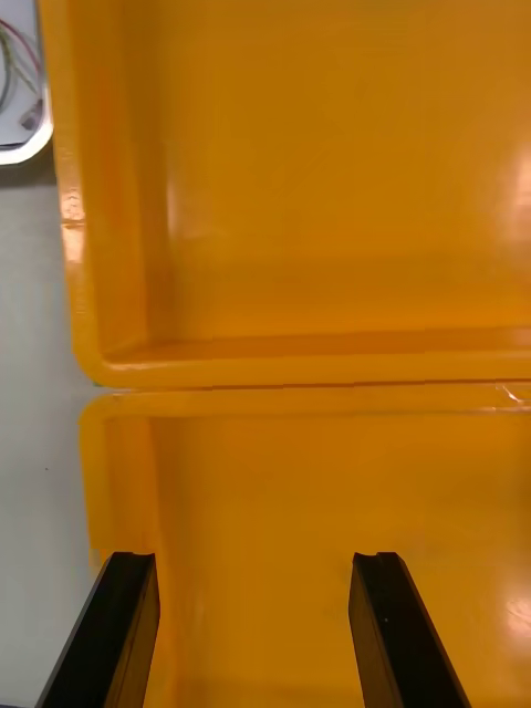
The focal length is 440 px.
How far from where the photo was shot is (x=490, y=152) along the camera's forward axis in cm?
26.1

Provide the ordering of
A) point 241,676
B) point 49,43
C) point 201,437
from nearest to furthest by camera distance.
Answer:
point 49,43
point 201,437
point 241,676

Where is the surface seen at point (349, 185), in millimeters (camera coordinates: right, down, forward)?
(59, -106, 275)

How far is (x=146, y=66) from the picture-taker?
0.282 m

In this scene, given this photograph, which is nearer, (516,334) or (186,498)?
(516,334)

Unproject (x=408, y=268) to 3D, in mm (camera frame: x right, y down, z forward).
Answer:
(97, -54, 277)

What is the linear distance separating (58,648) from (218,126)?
0.422 metres

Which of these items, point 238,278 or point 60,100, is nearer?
point 60,100

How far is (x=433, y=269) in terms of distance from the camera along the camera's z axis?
275 mm

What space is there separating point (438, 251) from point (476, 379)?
0.307 ft

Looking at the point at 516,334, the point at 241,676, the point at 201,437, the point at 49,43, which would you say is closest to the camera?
the point at 49,43

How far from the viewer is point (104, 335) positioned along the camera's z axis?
247 mm

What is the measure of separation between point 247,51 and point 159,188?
0.332 feet

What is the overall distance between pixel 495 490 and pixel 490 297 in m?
0.128

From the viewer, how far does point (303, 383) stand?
231 mm

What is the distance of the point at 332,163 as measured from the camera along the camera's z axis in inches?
10.80

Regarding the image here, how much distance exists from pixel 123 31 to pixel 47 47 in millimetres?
77

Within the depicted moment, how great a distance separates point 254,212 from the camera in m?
0.285

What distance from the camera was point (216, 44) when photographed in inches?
10.80

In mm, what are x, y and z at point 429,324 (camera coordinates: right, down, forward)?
(112, -19, 281)

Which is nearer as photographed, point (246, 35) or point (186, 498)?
point (246, 35)

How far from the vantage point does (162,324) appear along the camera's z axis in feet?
1.001

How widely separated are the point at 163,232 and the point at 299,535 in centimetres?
23.3
